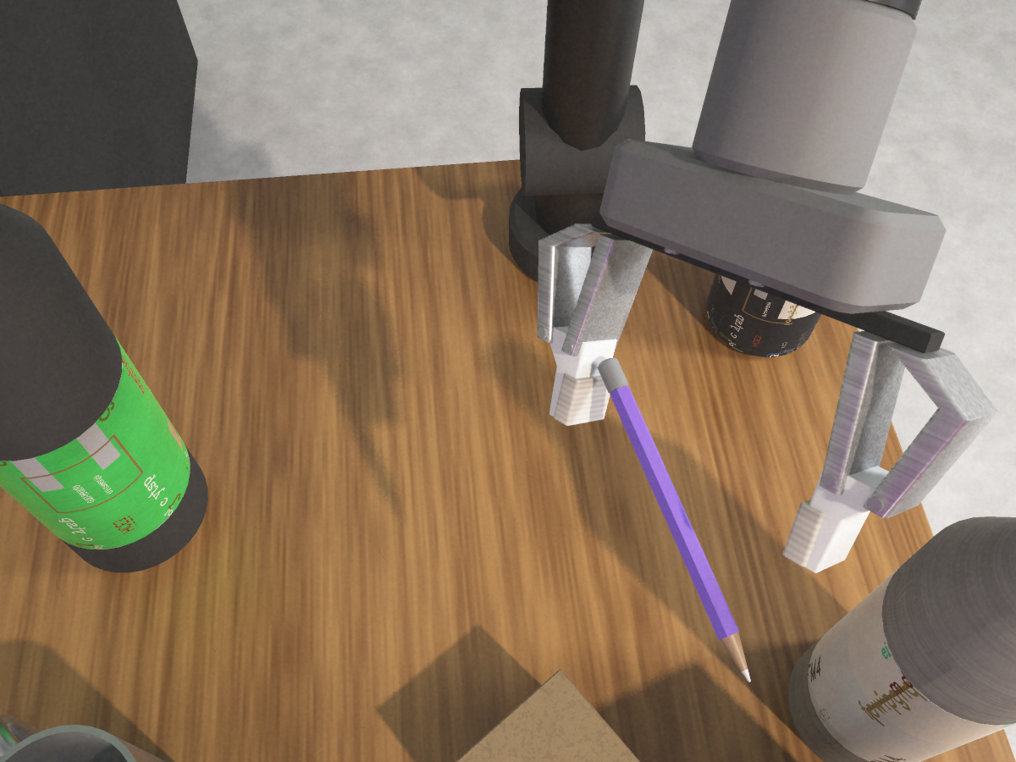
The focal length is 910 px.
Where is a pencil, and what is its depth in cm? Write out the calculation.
Position in the image: (673, 511)
Edge pixels: (605, 359), (749, 681)
Apparent span = sqrt((749 - 605)^2 + (681 - 359)^2) = 353 px
True span: about 12.6 cm
Distance = focal length * true span / apparent span = 910 * 12.6 / 353 = 32.5 cm
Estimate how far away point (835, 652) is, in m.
0.45
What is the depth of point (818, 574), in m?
0.56
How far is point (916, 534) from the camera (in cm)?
57.3
